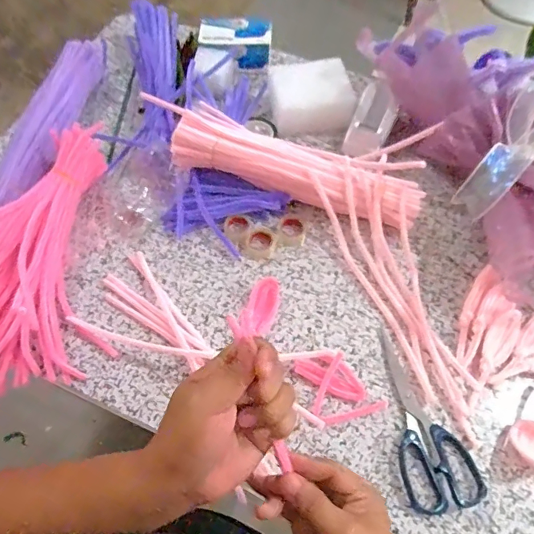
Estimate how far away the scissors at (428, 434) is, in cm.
44.7
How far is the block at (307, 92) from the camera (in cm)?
60.0
